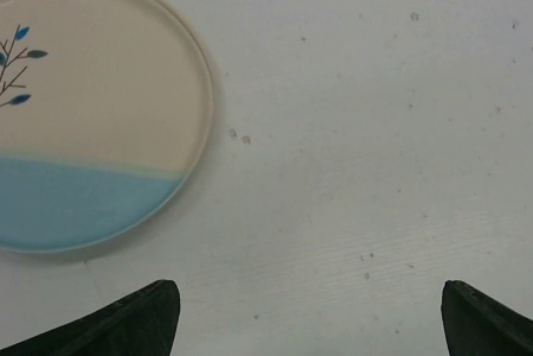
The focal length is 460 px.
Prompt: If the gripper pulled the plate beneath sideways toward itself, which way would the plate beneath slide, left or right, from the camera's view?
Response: right

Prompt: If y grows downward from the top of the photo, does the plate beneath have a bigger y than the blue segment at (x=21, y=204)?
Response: no

